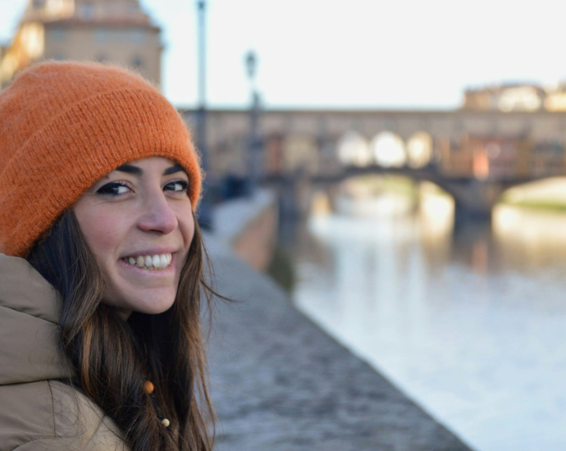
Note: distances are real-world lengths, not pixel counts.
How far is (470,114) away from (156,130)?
5127 cm

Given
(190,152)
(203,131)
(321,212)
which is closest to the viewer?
(190,152)

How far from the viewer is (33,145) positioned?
1.23 metres

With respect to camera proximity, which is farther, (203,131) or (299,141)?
(299,141)

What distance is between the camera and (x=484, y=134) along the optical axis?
2004 inches

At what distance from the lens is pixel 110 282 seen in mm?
1276

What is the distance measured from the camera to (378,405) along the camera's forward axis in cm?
317

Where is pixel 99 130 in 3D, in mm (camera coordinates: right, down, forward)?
(-299, -155, 1253)

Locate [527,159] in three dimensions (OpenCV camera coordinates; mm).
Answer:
(17003, -4601, 53531)

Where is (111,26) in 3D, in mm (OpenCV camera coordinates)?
(-9128, -10566, 40812)

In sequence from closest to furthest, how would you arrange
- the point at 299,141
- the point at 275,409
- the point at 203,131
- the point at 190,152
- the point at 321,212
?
the point at 190,152 < the point at 275,409 < the point at 203,131 < the point at 321,212 < the point at 299,141

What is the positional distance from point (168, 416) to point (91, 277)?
13.8 inches

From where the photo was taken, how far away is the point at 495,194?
4172 centimetres

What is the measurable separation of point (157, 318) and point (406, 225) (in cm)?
3199

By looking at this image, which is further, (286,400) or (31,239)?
(286,400)

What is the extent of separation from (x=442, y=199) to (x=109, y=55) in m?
28.3

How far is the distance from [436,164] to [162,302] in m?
43.4

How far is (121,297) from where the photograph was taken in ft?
4.24

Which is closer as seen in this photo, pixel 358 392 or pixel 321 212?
pixel 358 392

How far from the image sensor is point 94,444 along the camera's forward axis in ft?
3.55

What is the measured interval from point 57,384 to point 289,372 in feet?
8.78

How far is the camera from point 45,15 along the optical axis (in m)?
43.2

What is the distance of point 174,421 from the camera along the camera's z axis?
1441 mm
